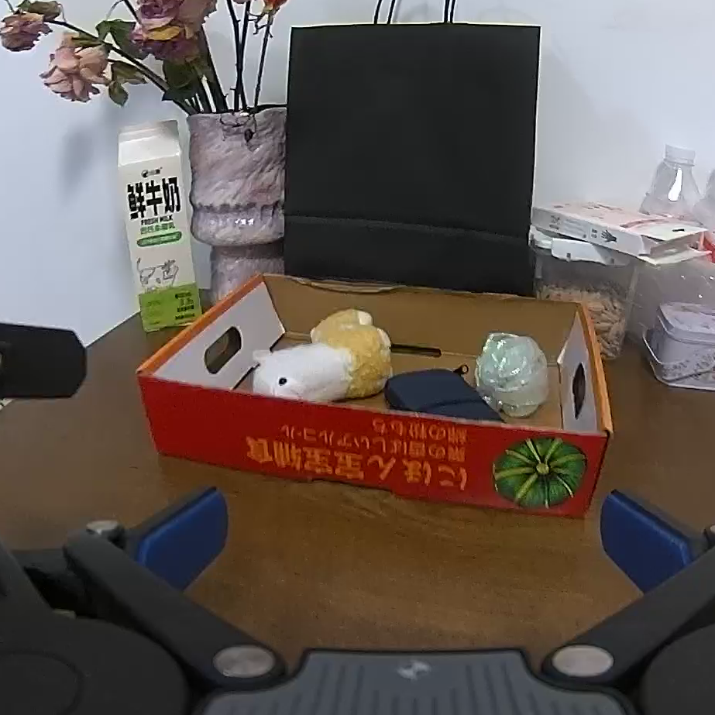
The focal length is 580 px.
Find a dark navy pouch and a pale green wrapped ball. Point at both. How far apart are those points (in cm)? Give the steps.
Dark navy pouch: pixel (437, 393), depth ≈ 45.2 cm
Pale green wrapped ball: pixel (510, 370), depth ≈ 45.7 cm
Difference in the image plane ≈ 6.2 cm
Depth difference = 45.7 − 45.2 = 0.5 cm
Distance = √(difference in the image plane² + depth difference²) = √(6.2² + 0.5²) = 6.2 cm
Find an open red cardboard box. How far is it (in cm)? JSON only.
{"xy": [336, 441], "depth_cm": 37.2}
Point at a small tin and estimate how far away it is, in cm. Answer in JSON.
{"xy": [704, 347], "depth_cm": 51.2}
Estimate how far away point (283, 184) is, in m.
0.594
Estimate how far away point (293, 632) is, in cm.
28.1
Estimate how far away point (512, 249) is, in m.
0.539
